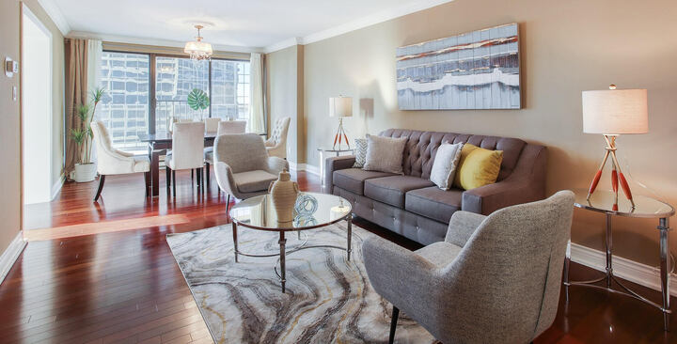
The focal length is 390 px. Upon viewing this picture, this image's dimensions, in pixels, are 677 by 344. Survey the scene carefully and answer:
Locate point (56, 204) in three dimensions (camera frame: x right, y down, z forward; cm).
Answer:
(-333, 38, 459)

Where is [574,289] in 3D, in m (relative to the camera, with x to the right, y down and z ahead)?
(1.54, 0.77, 2.54)

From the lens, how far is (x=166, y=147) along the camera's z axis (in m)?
5.10

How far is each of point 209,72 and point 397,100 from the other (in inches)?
184

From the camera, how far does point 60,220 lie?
3.94 metres

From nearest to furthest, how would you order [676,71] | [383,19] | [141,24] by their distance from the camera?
1. [676,71]
2. [383,19]
3. [141,24]

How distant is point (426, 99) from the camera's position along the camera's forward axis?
13.9ft

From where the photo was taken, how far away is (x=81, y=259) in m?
2.95

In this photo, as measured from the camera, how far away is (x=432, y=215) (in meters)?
2.99

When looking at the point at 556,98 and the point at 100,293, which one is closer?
the point at 100,293

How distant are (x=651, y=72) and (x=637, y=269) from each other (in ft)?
4.33

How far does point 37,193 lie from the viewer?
186 inches

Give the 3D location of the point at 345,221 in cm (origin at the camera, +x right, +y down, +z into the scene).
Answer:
(7, 50, 396)

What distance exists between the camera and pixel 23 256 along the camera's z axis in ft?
9.79

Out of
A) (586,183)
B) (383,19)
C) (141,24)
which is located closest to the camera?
(586,183)

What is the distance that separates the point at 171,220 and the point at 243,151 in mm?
1061

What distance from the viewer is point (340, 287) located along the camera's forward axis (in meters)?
2.52

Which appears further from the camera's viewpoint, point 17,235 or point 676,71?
point 17,235

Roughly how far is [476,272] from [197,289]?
1.82 m

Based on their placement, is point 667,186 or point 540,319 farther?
point 667,186

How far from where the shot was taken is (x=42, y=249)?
312 cm

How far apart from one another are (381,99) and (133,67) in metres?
4.94

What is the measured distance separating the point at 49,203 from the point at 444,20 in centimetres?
499
